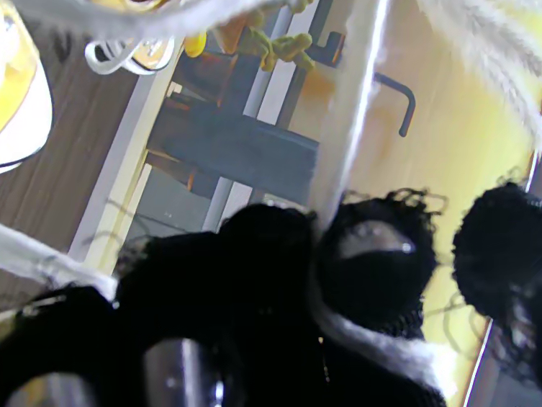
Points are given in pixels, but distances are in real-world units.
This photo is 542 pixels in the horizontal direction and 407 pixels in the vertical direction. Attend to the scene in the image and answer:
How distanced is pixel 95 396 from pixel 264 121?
0.46 metres

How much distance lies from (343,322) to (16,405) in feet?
0.20

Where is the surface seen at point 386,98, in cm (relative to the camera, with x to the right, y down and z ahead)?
(14.8, -13.5, 52.4)

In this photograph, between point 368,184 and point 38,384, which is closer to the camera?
point 38,384

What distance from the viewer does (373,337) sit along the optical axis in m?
0.08

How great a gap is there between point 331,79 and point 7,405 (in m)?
0.52

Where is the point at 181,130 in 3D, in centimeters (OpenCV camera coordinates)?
(-11.2, -9.0, 48.6)

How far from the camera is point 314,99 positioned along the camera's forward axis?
520mm

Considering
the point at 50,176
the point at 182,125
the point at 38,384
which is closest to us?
the point at 38,384

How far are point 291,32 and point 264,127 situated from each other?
128 millimetres

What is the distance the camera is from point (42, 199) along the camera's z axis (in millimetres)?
342

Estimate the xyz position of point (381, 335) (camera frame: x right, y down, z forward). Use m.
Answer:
(0.023, 0.028, 0.083)

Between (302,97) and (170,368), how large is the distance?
48.0 cm

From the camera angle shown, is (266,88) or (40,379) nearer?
(40,379)

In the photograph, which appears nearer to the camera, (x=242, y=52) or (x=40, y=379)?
(x=40, y=379)

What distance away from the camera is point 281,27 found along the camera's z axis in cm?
51.3

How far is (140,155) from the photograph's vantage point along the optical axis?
47.4 cm

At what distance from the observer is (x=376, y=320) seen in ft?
0.27

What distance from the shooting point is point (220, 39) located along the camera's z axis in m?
0.49

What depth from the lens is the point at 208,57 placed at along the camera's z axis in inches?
19.42

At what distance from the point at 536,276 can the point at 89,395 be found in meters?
0.08

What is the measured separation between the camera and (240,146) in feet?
1.64

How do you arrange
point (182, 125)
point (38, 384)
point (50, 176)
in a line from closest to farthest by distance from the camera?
point (38, 384) → point (50, 176) → point (182, 125)
